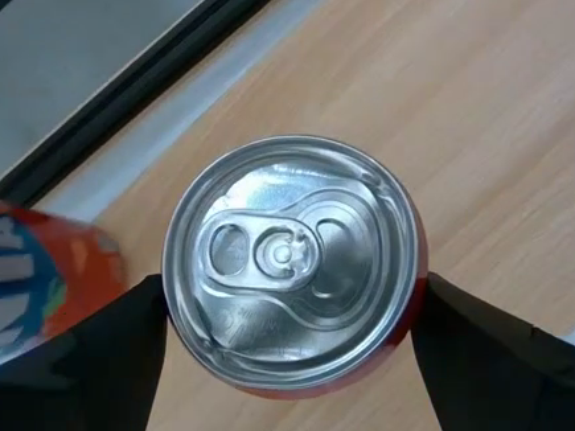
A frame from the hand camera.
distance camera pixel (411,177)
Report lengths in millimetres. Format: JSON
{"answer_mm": 213}
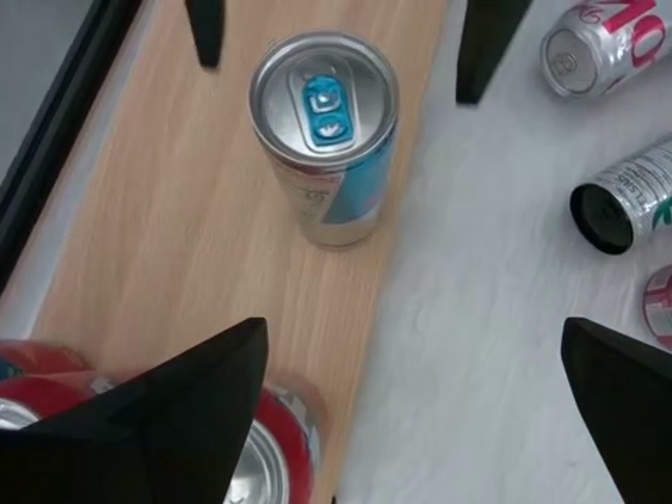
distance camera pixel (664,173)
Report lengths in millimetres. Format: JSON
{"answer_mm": 269}
